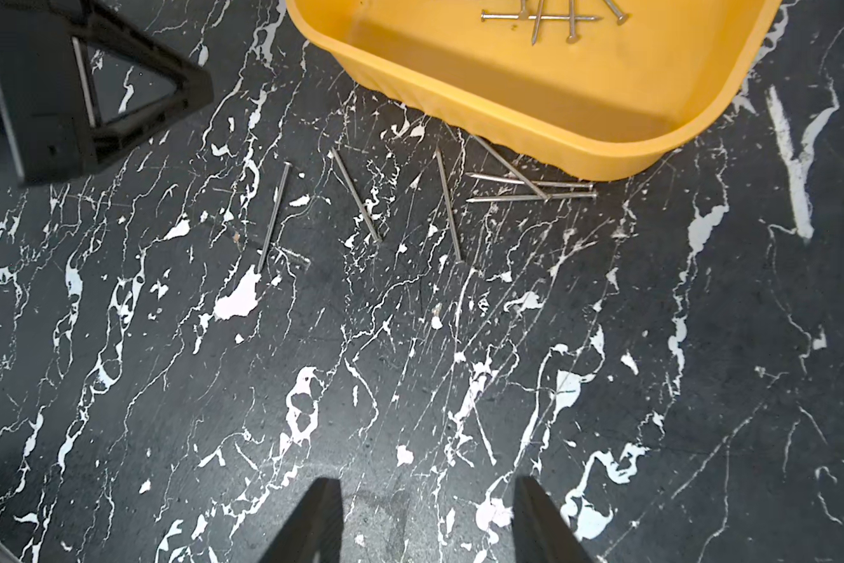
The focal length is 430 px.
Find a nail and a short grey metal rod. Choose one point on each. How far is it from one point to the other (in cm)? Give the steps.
Nail: at (534, 192), depth ≈ 25.8 cm
Short grey metal rod: at (335, 155), depth ≈ 29.6 cm
Offset in the image plane ≈ 13.1 cm
Depth offset = 29.6 − 25.8 = 3.8 cm
Total distance = √(offset in the image plane² + depth offset²) = √(13.1² + 3.8²) = 13.6 cm
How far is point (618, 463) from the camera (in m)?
0.22
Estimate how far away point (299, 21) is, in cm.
24.1
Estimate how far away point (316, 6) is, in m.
0.27
